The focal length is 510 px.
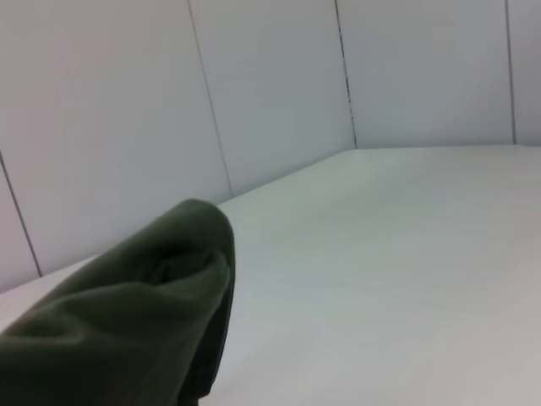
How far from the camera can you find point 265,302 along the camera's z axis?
534 millimetres

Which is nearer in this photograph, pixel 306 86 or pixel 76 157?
pixel 76 157

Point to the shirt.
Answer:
(127,321)

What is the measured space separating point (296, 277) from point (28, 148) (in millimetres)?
470

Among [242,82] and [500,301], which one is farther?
[242,82]

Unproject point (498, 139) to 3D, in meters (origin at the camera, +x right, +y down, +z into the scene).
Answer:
(0.422, -0.123, 0.979)

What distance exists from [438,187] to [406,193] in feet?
0.162

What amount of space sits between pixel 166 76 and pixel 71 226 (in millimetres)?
308

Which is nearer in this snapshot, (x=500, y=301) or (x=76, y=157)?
(x=500, y=301)

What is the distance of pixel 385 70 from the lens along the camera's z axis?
112.6cm

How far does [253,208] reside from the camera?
91.0cm

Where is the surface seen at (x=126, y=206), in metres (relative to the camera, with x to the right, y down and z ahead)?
(-0.256, 0.003, 0.883)

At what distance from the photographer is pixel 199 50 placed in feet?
3.132

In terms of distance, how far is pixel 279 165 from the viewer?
111.1 cm

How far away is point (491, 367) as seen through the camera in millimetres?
362

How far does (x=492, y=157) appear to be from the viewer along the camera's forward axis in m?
0.903

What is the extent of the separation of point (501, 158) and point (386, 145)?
32.8 cm

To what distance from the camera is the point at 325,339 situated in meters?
0.440
